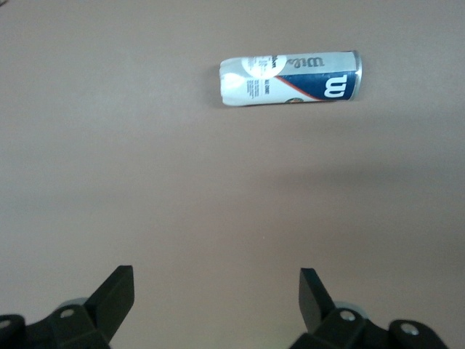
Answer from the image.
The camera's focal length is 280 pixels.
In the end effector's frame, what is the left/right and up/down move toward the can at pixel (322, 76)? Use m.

0.141 to the right, then 0.190 up

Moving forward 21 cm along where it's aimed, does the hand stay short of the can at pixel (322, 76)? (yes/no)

yes

